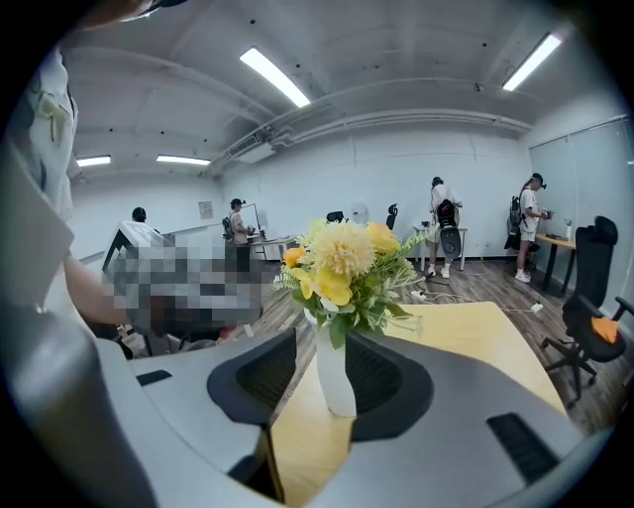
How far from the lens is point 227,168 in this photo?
4.35 meters

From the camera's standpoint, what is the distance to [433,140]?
2276mm

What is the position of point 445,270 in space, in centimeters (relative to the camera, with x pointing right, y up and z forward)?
(212.5, -24.6, 212.6)

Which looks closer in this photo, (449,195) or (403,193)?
(449,195)

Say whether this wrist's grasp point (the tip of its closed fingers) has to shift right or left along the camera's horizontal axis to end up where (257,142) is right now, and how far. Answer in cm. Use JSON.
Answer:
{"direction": "left", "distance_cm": 144.9}

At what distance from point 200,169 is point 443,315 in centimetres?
600.7

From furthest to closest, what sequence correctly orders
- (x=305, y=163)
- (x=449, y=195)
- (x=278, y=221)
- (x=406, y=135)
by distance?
(x=278, y=221)
(x=305, y=163)
(x=406, y=135)
(x=449, y=195)

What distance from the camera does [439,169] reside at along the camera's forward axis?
2.41 meters

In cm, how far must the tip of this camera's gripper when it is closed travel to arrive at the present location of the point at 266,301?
261.9

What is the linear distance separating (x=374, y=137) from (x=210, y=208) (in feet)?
17.59

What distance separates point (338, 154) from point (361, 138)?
63.3 centimetres

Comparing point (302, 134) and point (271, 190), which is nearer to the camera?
point (302, 134)

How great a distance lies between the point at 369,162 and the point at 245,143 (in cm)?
297.3

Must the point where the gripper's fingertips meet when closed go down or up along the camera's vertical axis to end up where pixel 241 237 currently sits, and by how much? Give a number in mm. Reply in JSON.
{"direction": "up", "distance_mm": 449}

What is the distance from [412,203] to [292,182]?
292.0 cm

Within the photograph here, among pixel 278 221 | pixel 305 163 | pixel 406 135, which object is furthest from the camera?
pixel 278 221

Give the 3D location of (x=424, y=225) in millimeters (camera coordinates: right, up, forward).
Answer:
(1932, 561, 2446)

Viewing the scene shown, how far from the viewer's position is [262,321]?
1.90m

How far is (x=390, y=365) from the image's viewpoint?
68mm

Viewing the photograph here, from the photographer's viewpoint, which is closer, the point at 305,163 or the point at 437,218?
the point at 437,218

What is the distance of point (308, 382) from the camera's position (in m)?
0.33

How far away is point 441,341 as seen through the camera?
32.3 centimetres

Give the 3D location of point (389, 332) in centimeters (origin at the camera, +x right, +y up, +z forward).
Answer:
(21.6, -24.0, 41.6)

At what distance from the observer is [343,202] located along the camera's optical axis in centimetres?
335.0

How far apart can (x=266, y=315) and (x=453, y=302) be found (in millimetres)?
2535

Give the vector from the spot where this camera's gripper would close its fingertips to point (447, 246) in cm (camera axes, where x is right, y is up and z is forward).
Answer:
(197.1, 19.8, 181.8)

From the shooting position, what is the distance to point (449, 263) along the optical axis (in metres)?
2.07
